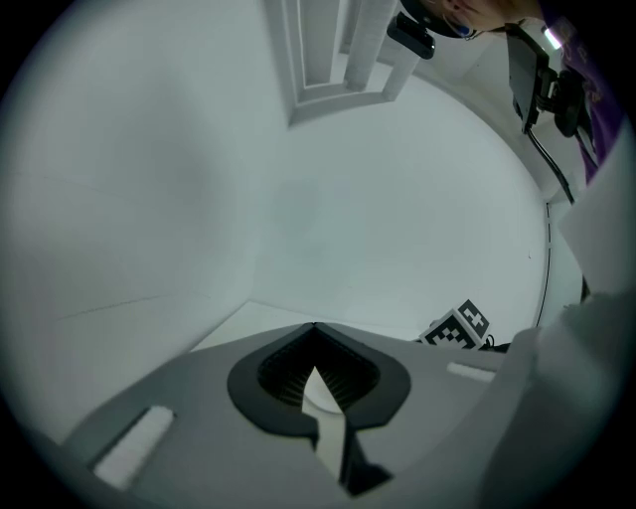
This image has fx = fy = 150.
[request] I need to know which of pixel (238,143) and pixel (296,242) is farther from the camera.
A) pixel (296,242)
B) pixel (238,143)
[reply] A) pixel (296,242)
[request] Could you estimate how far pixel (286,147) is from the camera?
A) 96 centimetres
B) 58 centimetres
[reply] B) 58 centimetres
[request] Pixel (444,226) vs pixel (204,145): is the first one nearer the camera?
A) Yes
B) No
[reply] B) No
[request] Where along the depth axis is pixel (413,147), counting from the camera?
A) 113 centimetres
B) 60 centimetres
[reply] B) 60 centimetres
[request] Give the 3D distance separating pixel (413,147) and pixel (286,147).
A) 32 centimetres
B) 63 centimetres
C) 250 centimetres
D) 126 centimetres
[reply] B) 63 centimetres
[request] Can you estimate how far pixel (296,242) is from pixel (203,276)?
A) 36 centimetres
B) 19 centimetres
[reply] A) 36 centimetres
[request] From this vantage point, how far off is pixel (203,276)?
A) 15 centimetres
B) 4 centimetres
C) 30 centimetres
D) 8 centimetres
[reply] C) 30 centimetres
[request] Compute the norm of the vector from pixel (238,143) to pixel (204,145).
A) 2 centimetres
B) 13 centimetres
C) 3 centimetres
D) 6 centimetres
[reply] B) 13 centimetres
